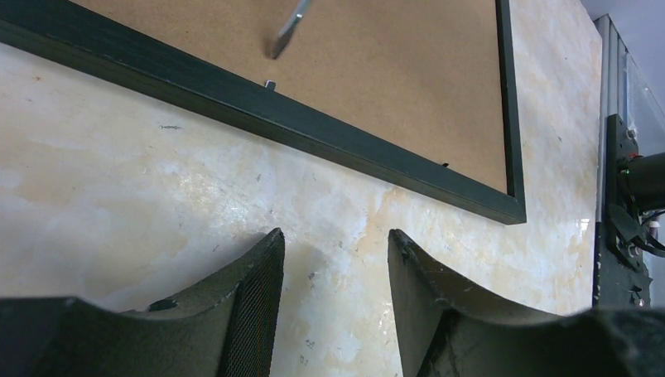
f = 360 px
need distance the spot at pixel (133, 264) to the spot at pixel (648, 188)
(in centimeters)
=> 48.6cm
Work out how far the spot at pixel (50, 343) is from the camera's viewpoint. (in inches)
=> 1.3in
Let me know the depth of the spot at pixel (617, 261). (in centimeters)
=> 37.1cm
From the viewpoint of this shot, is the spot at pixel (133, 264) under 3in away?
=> no
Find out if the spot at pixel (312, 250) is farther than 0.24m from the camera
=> no
